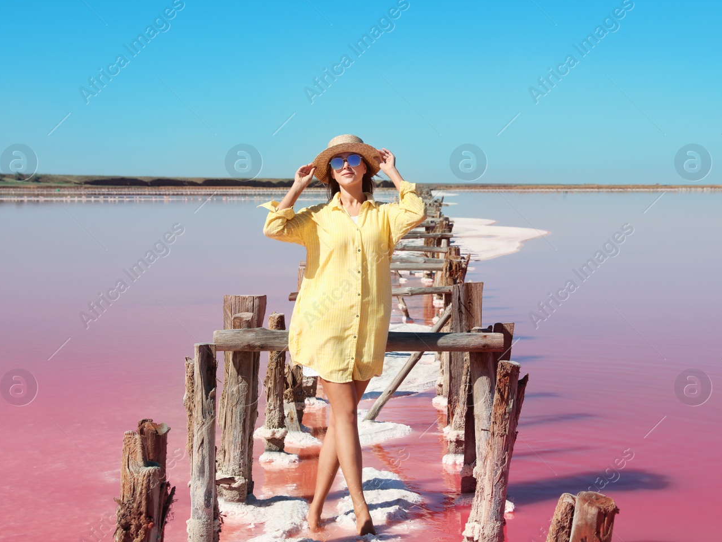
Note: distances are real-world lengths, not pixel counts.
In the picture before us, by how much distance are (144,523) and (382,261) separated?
1.96m

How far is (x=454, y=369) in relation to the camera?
21.9ft

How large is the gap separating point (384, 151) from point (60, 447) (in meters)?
4.46

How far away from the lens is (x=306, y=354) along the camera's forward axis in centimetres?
433

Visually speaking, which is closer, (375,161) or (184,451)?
(375,161)

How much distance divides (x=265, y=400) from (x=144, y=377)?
1.71 metres

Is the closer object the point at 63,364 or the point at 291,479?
the point at 291,479

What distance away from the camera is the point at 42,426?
25.2ft

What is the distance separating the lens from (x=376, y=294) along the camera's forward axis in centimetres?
436

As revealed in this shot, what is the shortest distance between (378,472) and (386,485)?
0.26 metres

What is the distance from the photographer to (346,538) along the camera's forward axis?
198 inches

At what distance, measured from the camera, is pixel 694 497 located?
6.16 metres

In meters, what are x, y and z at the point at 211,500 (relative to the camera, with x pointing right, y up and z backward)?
(-0.85, -1.30, -4.47)

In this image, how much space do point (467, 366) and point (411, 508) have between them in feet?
3.70

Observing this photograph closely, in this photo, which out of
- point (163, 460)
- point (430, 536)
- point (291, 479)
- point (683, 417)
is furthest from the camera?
point (683, 417)

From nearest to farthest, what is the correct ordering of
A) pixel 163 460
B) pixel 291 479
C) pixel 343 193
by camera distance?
1. pixel 163 460
2. pixel 343 193
3. pixel 291 479

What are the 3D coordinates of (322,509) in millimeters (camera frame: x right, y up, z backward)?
(-254, -1557, -5170)

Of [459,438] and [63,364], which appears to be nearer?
[459,438]

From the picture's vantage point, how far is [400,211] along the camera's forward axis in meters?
4.35

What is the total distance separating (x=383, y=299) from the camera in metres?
4.40

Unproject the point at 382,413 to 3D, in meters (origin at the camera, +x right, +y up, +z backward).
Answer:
(0.22, -1.48, -8.23)

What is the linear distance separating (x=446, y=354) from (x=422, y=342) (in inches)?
127

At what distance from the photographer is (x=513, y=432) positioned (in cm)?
449
